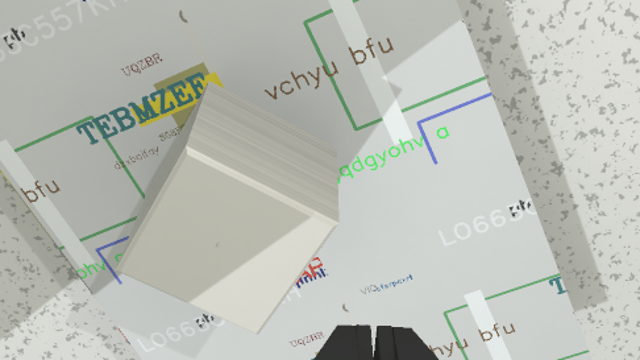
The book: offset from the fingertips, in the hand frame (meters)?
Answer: 0.017 meters to the left / 0.013 meters up / 0.097 meters forward.
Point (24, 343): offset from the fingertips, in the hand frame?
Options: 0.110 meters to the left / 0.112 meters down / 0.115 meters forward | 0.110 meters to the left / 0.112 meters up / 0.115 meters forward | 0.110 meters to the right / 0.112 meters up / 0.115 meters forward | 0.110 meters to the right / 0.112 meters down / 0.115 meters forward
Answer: 0.110 meters to the left / 0.112 meters down / 0.115 meters forward
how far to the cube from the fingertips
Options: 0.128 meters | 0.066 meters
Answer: 0.066 meters
